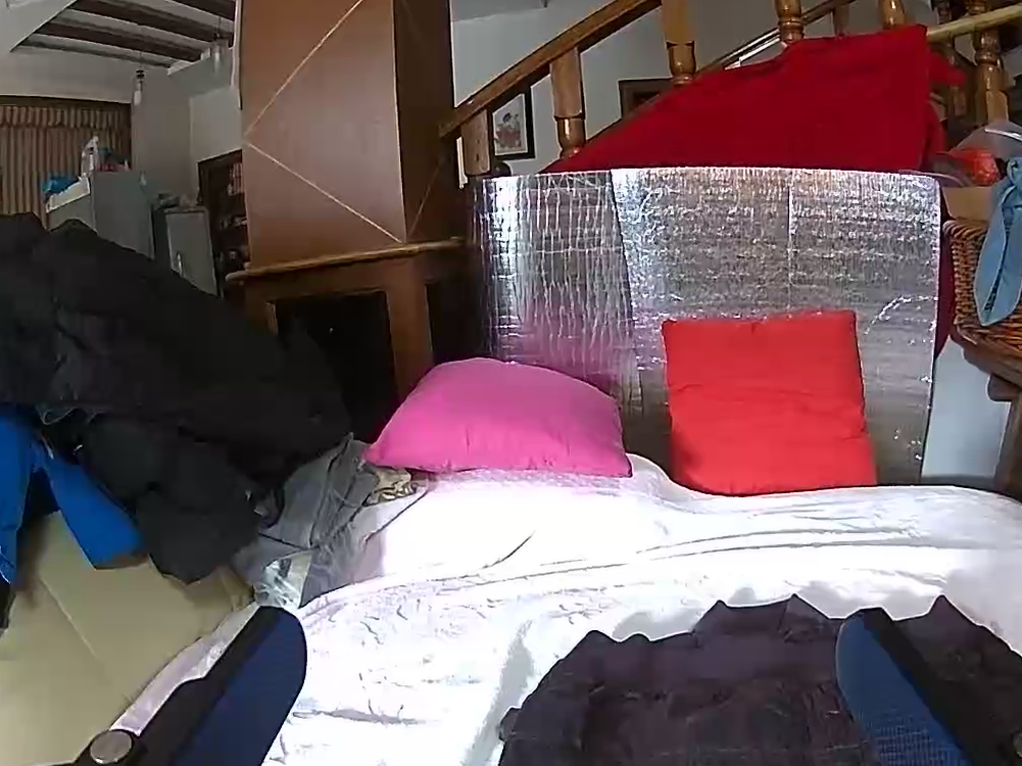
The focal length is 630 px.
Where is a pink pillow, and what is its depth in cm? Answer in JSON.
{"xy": [499, 419], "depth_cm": 97.5}
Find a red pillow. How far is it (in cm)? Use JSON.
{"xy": [765, 403], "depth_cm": 116.3}
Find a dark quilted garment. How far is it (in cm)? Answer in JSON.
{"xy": [714, 763], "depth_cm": 40.6}
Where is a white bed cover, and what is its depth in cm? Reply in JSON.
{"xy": [418, 651], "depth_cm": 68.0}
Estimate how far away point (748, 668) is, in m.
0.553
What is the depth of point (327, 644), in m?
0.702
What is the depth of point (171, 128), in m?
3.935
